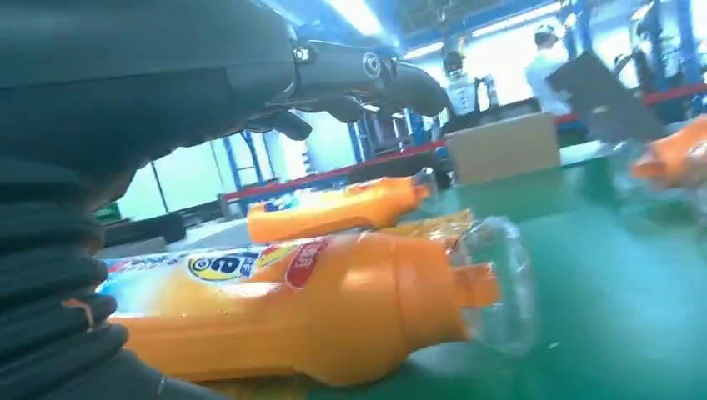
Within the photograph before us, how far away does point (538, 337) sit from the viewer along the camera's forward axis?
0.188 metres

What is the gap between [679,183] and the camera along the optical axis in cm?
35.9

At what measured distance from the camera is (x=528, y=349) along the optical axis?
178 millimetres
